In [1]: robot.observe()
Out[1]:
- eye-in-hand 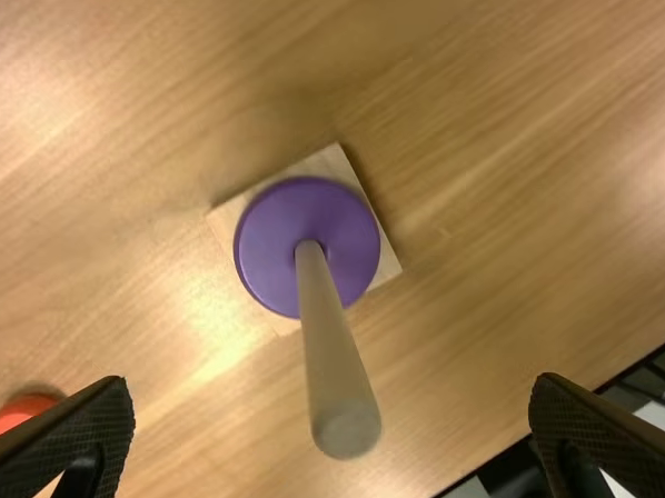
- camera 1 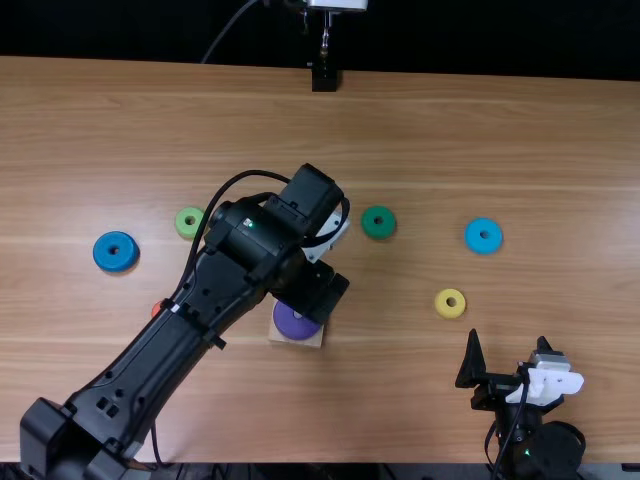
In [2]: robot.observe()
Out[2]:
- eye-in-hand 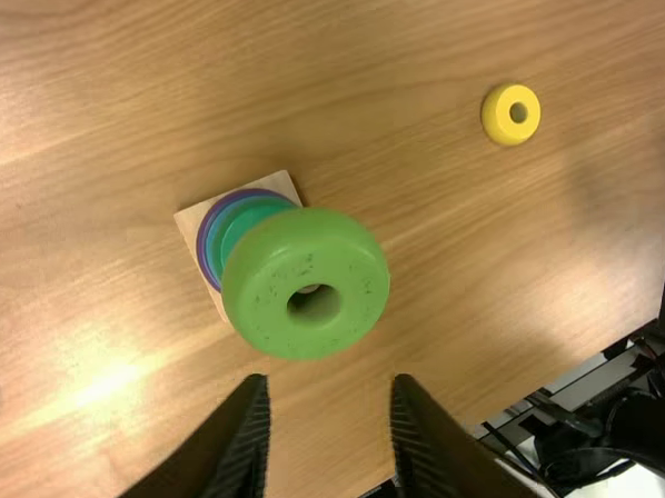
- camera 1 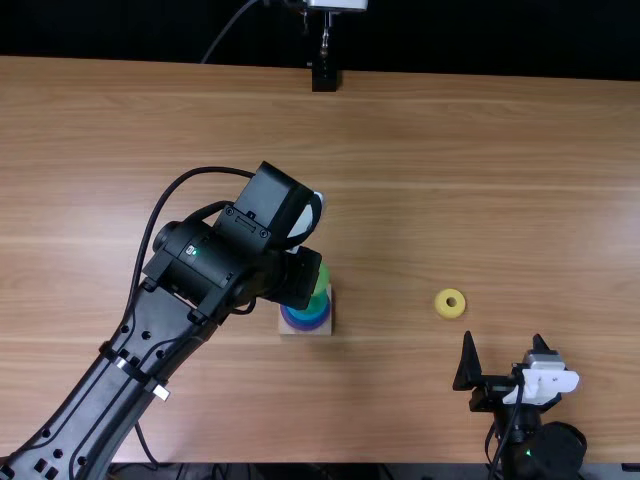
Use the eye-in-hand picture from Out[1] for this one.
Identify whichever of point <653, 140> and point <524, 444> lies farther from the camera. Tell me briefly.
Point <524, 444> sits farther back.
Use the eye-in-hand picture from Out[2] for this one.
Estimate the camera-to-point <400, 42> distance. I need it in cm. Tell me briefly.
About 34.4 centimetres from the camera.
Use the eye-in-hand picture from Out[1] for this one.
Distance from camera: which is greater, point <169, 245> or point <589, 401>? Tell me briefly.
I'd go with point <169, 245>.
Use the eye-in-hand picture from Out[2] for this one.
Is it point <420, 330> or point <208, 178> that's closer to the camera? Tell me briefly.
That's point <208, 178>.
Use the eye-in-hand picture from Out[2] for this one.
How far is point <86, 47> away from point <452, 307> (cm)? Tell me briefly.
I'd say 33.4 centimetres.
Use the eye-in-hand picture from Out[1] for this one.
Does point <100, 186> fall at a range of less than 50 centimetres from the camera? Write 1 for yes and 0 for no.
1
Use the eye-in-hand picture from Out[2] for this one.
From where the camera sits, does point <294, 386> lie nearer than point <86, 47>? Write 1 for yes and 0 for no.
0
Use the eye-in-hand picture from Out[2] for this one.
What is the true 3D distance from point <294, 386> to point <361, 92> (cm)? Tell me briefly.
Approximately 23.4 centimetres.
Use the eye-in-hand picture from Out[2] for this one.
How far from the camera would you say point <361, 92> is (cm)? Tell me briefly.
33.8 centimetres.
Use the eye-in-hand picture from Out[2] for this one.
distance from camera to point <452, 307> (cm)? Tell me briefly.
Looks like 37.4 centimetres.
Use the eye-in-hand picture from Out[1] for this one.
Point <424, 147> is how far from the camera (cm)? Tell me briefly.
Point <424, 147> sits about 25.9 centimetres away.
